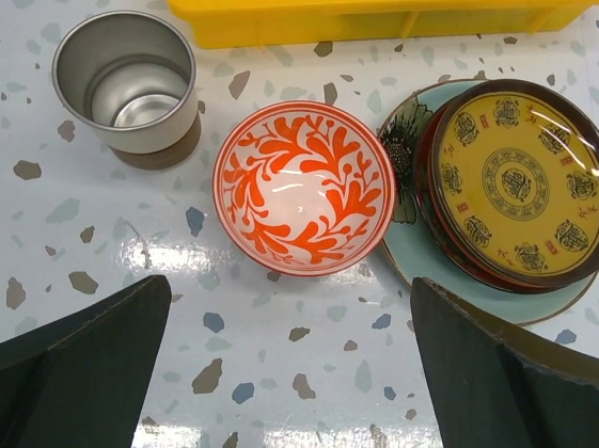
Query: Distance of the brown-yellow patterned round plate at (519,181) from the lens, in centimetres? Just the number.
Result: 29.3
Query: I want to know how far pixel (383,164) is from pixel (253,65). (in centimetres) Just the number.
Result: 14.6
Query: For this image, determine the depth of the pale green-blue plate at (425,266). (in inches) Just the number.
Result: 11.7
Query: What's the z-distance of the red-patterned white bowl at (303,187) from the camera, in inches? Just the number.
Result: 12.0
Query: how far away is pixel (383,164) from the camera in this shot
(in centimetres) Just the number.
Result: 26.9
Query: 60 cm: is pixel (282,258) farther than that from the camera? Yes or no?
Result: no
